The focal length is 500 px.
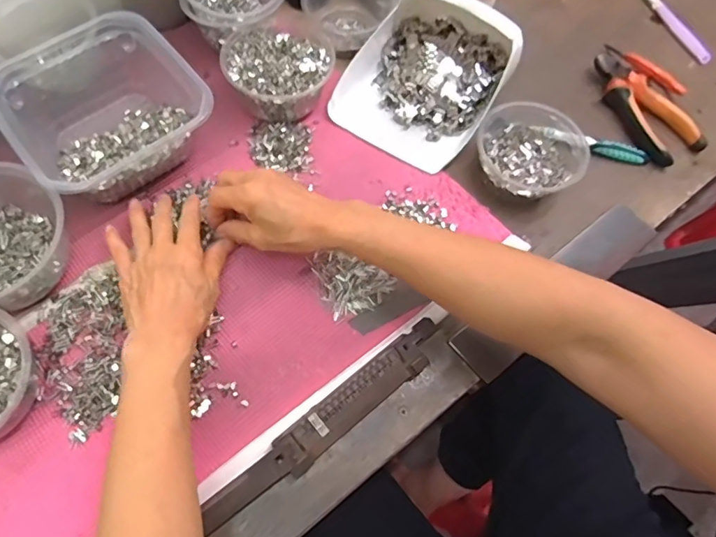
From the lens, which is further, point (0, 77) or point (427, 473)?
point (427, 473)

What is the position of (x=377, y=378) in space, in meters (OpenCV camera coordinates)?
(0.015, 0.094, 0.431)

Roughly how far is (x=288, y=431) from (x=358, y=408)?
0.061 m

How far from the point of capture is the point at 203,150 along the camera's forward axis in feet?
1.700

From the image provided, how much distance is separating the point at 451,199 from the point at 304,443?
28.2cm

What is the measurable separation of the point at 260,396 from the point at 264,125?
0.950 feet

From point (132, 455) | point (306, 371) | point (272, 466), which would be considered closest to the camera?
point (132, 455)

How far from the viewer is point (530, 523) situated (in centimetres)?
61.6

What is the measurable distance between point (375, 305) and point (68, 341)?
10.90 inches

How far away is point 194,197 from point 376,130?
0.212 metres

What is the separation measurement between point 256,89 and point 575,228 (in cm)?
35.3

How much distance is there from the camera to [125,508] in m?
0.291

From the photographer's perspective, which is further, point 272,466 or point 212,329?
point 212,329

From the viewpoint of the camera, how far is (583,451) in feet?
2.016

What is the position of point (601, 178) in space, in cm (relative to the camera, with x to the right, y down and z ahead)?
(25.9, -9.7, 56.8)

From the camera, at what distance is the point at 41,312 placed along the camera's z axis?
1.391 ft

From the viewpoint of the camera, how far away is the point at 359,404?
42.2 cm

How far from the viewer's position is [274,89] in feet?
1.630

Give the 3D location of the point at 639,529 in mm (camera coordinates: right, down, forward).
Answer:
(298, 281, 569)

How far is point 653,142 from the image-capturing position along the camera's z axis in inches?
22.68

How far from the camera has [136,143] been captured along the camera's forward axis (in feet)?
1.578

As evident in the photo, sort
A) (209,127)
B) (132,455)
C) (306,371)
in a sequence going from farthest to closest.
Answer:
1. (209,127)
2. (306,371)
3. (132,455)

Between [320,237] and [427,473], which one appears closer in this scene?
[320,237]
